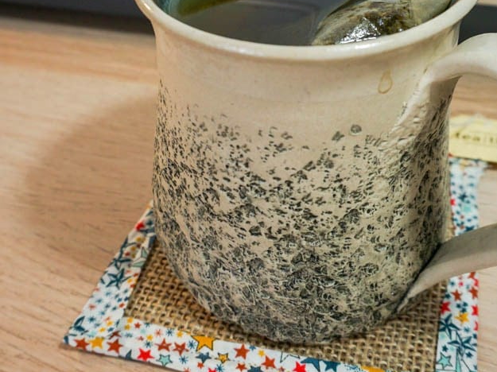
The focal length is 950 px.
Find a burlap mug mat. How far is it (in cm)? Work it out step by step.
Position in the image: (328, 368)
Opposite edges: (77, 319), (475, 345)
Span in the image = √((475 - 77)² + (345 - 319)²) = 399 px
True span ≈ 11.1 cm
Depth = focal length · true span / span in the image = 950 · 11.1 / 399 = 26.4 cm
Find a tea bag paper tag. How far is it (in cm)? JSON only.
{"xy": [485, 139], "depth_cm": 35.1}
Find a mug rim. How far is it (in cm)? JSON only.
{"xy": [304, 48], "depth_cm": 21.6}
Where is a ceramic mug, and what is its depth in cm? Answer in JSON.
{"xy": [334, 136], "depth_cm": 22.8}
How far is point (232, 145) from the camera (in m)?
0.23
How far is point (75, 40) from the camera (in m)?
0.43
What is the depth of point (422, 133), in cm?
24.0
